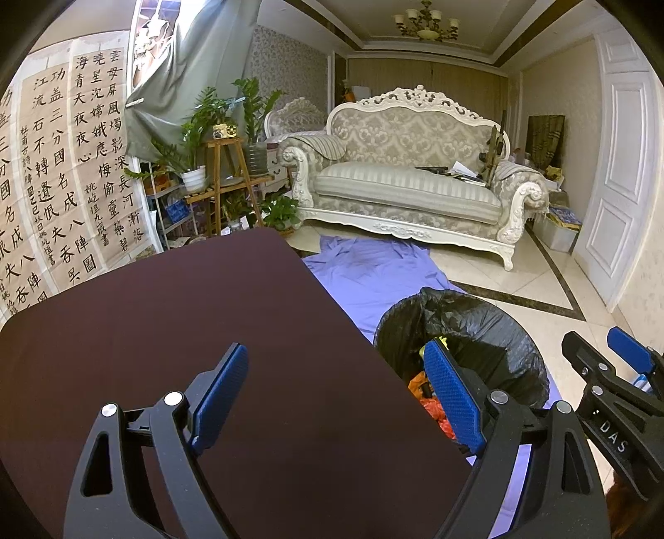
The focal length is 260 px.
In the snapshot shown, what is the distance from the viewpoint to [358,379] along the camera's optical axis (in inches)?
7.99

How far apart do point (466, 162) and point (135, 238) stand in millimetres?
2279

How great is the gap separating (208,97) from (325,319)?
1457 millimetres

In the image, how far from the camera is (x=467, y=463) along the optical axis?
0.13 m

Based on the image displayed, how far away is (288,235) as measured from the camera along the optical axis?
175.9 cm

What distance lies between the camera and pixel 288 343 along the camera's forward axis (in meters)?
0.23

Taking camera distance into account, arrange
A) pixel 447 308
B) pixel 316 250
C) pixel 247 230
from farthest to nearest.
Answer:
1. pixel 316 250
2. pixel 247 230
3. pixel 447 308

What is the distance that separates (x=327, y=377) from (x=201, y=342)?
0.437ft

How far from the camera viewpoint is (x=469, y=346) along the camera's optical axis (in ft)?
1.22

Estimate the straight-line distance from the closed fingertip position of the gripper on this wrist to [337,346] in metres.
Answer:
0.11

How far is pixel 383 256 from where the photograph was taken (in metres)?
1.53

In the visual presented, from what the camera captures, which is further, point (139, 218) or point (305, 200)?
point (305, 200)

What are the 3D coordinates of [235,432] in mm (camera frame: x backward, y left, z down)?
(-157, 76, 116)

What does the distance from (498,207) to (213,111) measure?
5.705ft

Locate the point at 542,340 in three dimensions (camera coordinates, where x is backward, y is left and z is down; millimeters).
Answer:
(-935, -1039, 303)

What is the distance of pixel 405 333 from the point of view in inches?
15.52

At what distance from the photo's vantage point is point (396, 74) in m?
3.75

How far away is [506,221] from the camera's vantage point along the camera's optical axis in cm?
129.7

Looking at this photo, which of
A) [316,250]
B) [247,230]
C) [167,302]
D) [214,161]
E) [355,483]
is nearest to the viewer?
[355,483]

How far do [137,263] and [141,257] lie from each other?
0.91 metres

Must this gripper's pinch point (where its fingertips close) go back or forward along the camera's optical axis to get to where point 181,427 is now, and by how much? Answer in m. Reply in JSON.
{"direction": "back", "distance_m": 0.074}

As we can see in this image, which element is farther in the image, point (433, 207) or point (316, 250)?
point (316, 250)

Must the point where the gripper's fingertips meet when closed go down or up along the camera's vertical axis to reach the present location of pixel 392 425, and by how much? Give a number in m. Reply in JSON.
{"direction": "down", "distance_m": 0.076}

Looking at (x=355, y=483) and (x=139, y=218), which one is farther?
(x=139, y=218)

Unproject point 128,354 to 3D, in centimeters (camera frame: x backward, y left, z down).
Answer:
(-20.1, 22.7, 8.2)

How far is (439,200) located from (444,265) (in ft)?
1.33

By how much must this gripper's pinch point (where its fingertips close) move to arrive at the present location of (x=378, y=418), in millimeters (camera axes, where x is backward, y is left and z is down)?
(-43, -33, 72)
